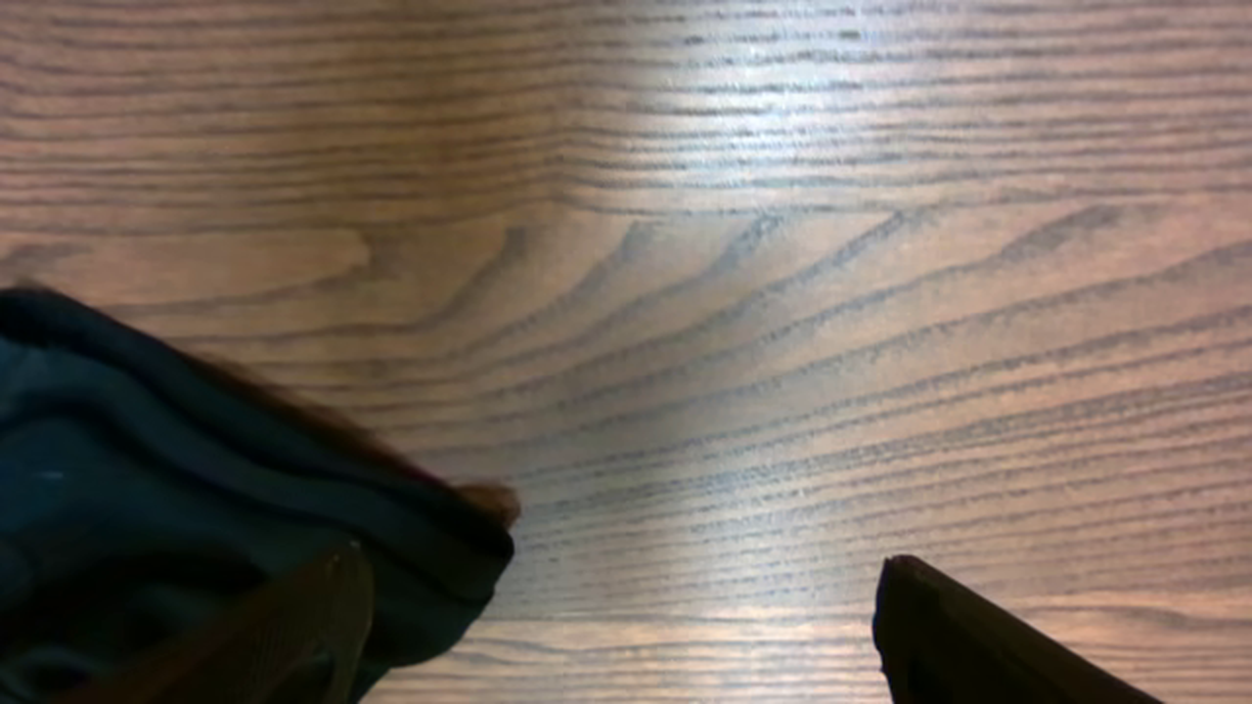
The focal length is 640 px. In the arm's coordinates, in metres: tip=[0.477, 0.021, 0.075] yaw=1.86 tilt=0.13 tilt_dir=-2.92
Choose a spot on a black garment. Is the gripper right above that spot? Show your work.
Black garment: at (177, 491)
Going straight down, the gripper lands at: (623, 385)
Error right in the picture ≈ -0.119 m
Error up in the picture ≈ -0.027 m
Picture right, in the arm's axes = (cos(yaw), sin(yaw)) = (cos(1.86), sin(1.86)) = (-0.285, 0.958)
Picture up, in the arm's axes = (-sin(yaw), cos(yaw)) = (-0.958, -0.285)
Move = error right × picture right + error up × picture up = -0.119 × (-0.285, 0.958) + (-0.027) × (-0.958, -0.285) = (0.060, -0.106) m
Target = tip + move = (0.477, 0.021) + (0.060, -0.106) = (0.537, -0.085) m
Distance to move = √(0.060² + (-0.106)²) = 0.122 m
Lined up (within 0.02 m)? 0.122 ≥ 0.02, so no
